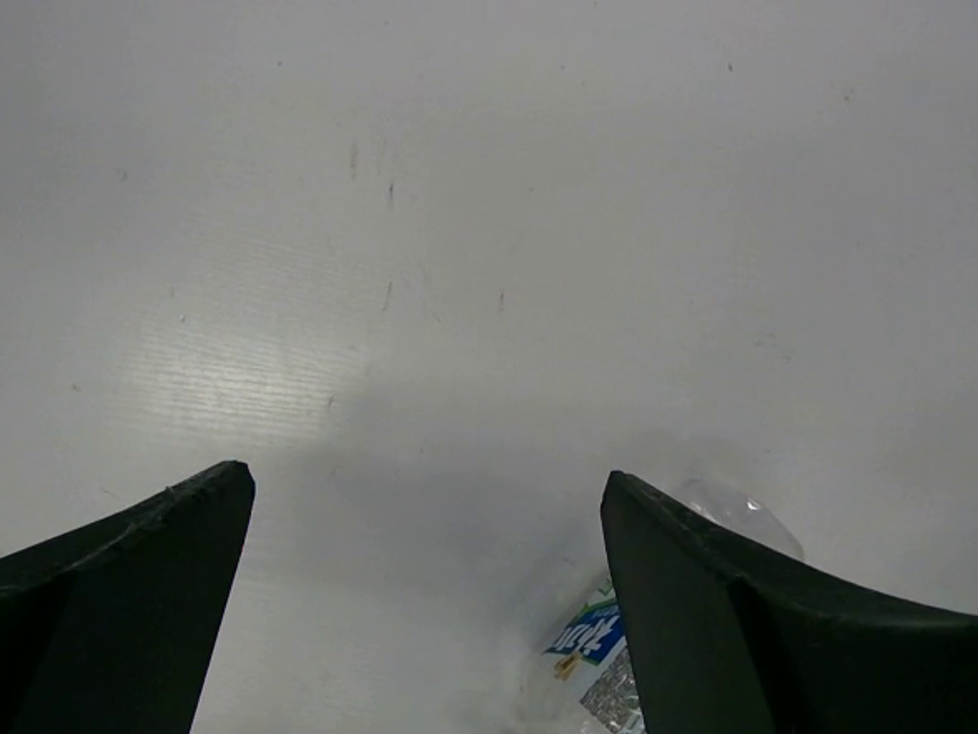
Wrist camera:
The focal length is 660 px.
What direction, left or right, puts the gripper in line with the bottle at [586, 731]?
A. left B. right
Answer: B
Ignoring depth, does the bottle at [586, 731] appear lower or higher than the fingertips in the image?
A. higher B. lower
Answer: B
